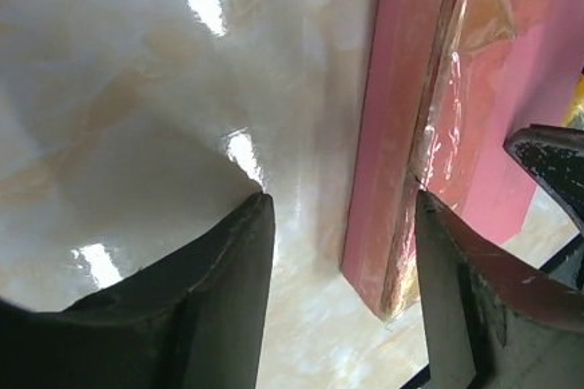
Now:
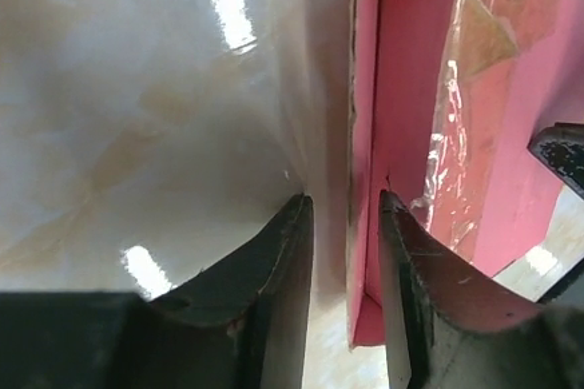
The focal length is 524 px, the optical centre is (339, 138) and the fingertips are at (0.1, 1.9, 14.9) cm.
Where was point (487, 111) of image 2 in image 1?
[481, 90]
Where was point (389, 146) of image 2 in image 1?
[390, 112]
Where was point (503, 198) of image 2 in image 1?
[487, 182]
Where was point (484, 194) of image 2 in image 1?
[471, 175]
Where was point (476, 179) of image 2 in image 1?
[466, 158]
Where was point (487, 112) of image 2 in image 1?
[481, 91]
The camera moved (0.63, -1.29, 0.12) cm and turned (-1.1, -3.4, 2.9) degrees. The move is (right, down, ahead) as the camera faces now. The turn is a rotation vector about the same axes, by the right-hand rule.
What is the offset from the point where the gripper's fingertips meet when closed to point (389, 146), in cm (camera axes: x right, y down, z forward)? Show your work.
Same point in image 1: (390, 112)
Lens distortion: small
With the camera's turn undone = (390, 112) rotated by (1.1, 3.4, -2.9) degrees = (420, 98)
Shift in y = 98 - 146 = -48 px
Pixels from centre = 98 - 138 = -40 px
Depth = (focal length × move down - pixels from centre × move ahead) / shift = (524 × (-1.29) - (-40) × 0.12) / (-48) = (-675.96 - (-4.8)) / (-48) = -671.16 / (-48) = 14.0 cm
Right of the camera = (x - centre x) × depth / focal length = (389 - 339) × 14.0 / 524 = 1.3 cm
Down from the camera = (y - centre y) × depth / focal length = (146 - 138) × 14.0 / 524 = 0.2 cm
Offset = (right, down, depth) - fingertips = (1.3, 0.2, 14.0) - (0.1, 1.9, 14.9) = (1.2, -1.7, -0.9) cm
Between the fingers? maybe
